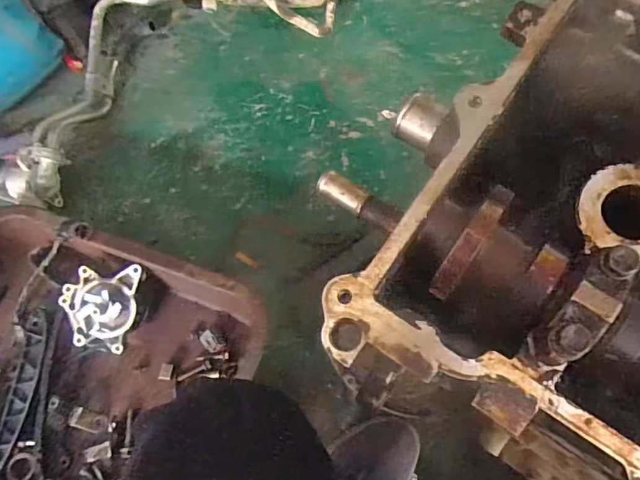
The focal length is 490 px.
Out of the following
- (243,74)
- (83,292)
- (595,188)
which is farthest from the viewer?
(243,74)

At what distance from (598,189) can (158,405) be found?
25.18 inches

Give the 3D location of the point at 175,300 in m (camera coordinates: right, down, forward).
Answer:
(-0.214, 0.089, 0.735)

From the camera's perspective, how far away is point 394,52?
947 millimetres

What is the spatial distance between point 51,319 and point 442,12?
876 mm

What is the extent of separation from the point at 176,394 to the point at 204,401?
41mm

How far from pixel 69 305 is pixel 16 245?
0.546 feet

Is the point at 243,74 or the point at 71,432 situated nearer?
the point at 71,432

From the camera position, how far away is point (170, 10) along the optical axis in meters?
0.964

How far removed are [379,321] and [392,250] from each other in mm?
31

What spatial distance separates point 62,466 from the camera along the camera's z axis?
2.083 feet

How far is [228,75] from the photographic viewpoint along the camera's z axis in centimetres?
91.9

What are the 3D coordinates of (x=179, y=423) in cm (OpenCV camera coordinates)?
(-19.2, 25.2, 67.8)

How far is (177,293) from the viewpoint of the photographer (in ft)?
2.416

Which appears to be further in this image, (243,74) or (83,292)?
(243,74)

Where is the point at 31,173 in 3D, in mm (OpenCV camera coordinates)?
(-426, -98, 742)

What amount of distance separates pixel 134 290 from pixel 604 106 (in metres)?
0.592

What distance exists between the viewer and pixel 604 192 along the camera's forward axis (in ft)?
0.652

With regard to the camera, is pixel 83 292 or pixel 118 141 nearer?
pixel 83 292

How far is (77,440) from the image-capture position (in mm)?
651

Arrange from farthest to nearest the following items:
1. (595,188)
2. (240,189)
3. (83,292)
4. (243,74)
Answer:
(243,74), (240,189), (83,292), (595,188)

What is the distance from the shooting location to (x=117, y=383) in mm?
679

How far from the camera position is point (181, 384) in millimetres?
693
